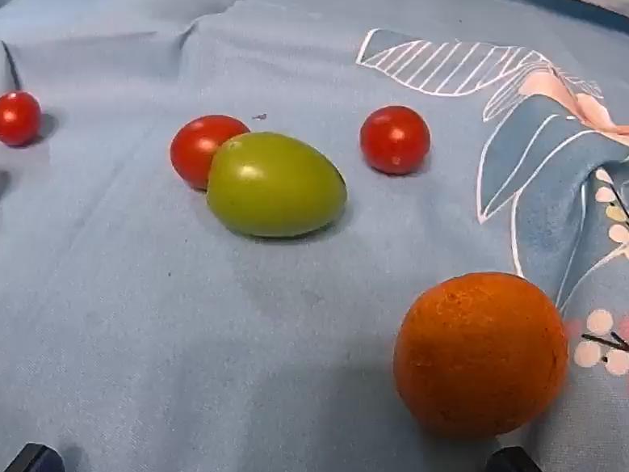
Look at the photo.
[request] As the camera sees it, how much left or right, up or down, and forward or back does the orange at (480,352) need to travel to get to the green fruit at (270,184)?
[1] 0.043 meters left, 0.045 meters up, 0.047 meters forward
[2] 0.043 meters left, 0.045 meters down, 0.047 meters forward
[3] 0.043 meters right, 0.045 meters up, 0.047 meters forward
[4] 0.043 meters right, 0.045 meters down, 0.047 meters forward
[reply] [1] 0.043 meters left, 0.045 meters up, 0.047 meters forward
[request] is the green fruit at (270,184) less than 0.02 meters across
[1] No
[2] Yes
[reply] [1] No
